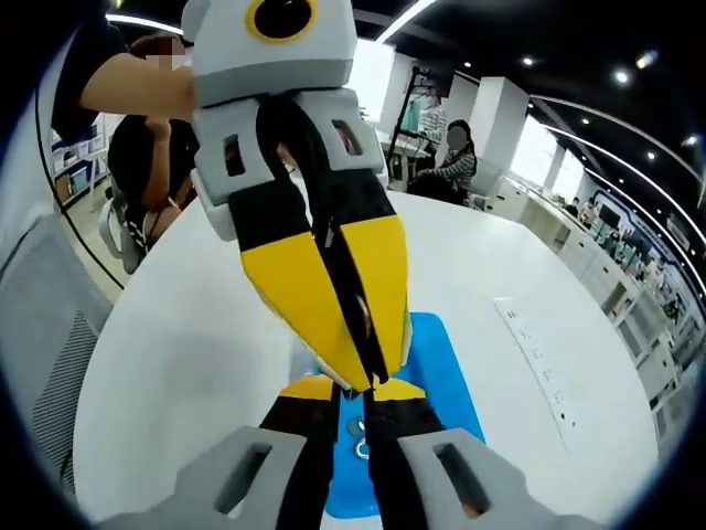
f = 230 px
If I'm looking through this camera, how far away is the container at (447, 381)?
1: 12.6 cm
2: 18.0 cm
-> 2: 18.0 cm
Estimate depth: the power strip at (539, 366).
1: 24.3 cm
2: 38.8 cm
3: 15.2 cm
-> 1: 24.3 cm
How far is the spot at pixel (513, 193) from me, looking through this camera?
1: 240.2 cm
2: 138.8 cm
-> 1: 240.2 cm
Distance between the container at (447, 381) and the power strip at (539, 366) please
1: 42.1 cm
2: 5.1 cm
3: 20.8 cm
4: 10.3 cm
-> 3: 20.8 cm
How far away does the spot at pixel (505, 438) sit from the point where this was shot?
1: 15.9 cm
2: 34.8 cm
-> 1: 15.9 cm
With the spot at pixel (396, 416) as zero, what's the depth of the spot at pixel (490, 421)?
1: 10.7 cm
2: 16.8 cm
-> 1: 10.7 cm
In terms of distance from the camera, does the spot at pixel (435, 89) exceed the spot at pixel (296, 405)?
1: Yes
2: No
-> 1: Yes
